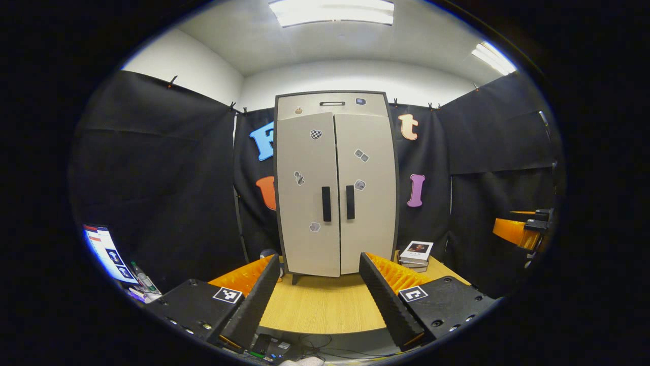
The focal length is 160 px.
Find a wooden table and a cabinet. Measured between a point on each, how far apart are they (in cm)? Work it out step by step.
Wooden table: pixel (325, 305), depth ≈ 50.8 cm
Cabinet: pixel (335, 188), depth ≈ 54.2 cm
Gap across the image ≈ 56.9 cm
Depth gap = 54.2 − 50.8 = 3.4 cm
Total distance = √(gap across the image² + depth gap²) = √(56.9² + 3.4²) = 57.0 cm
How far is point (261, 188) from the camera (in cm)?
121.1
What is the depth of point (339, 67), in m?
1.471
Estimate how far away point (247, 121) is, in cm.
116.7
